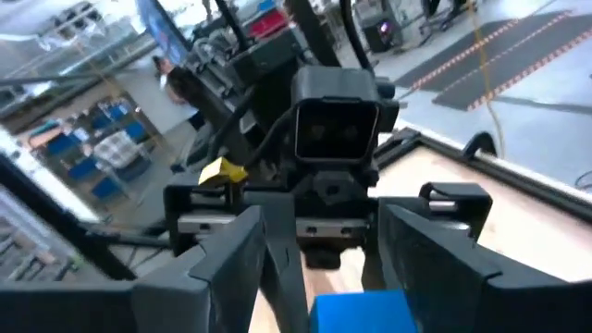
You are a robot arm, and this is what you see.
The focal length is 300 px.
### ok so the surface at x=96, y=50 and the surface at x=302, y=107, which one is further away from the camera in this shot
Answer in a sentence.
Measured from the camera, the farther of the surface at x=96, y=50 and the surface at x=302, y=107 is the surface at x=96, y=50.

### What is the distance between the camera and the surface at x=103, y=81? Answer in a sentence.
Measured from the camera, the surface at x=103, y=81 is 3.89 m away.

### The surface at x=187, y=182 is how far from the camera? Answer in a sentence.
The camera's distance to the surface at x=187, y=182 comes out to 0.16 m.

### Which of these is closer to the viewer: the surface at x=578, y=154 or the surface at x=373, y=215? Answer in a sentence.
Of the surface at x=578, y=154 and the surface at x=373, y=215, the lower depth value goes to the surface at x=373, y=215.

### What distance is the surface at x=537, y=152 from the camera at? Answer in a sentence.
Relative to the camera, the surface at x=537, y=152 sits at a depth of 1.62 m.

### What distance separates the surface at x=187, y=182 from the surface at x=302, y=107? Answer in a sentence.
The Euclidean distance from the surface at x=187, y=182 to the surface at x=302, y=107 measures 0.07 m.

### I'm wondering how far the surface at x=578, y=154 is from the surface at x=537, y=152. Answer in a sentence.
The distance separating the surface at x=537, y=152 and the surface at x=578, y=154 is roughly 0.17 m.

